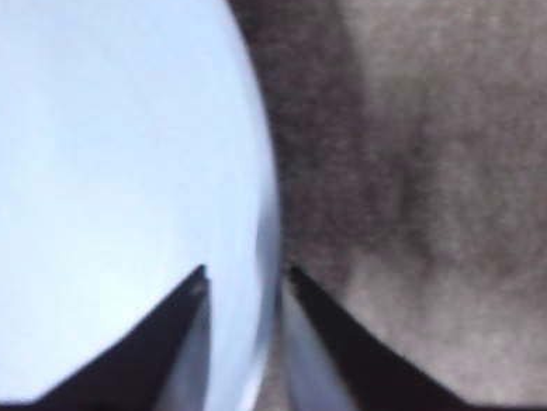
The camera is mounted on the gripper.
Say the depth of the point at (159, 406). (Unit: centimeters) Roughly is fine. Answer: 9 centimeters
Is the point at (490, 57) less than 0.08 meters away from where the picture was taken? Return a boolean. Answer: false
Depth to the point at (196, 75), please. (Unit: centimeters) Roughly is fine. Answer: 15 centimeters
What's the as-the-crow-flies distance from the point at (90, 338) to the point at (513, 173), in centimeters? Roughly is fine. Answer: 12 centimeters
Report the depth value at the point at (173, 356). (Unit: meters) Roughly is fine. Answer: 0.09 meters
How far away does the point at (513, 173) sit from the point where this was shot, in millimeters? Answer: 131 millimeters
